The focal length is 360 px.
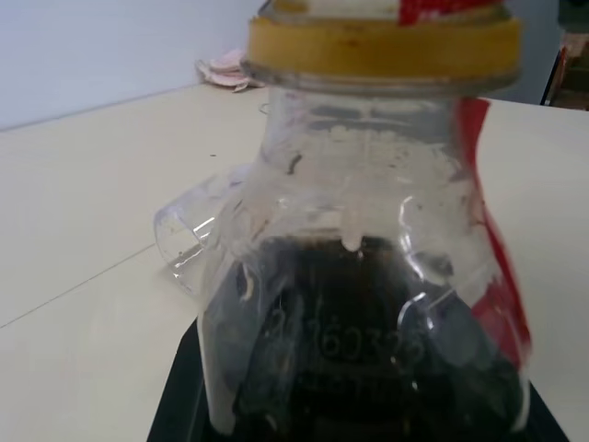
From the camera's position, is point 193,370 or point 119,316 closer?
point 193,370

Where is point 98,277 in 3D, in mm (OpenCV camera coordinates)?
(-131, 37, 241)

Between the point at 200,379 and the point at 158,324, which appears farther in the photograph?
the point at 158,324

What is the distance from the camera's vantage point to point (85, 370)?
0.591 feet

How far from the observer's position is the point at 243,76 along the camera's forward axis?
2.135 ft

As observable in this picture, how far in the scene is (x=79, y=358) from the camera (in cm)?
18.7

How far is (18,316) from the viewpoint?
21.1 centimetres

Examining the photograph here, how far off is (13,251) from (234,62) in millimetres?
520

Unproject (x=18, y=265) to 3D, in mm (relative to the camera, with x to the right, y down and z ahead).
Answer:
(-194, 30, 251)

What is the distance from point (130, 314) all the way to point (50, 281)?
0.071 metres

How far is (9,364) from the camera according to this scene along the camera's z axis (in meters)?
0.184

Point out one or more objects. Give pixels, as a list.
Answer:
- bottle [367,277]

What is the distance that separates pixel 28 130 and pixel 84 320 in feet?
1.372

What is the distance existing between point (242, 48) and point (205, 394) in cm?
77.6

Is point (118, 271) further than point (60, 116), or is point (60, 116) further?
point (60, 116)

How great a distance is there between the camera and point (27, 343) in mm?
195

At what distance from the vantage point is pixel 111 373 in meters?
0.179

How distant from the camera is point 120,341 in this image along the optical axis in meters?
0.196
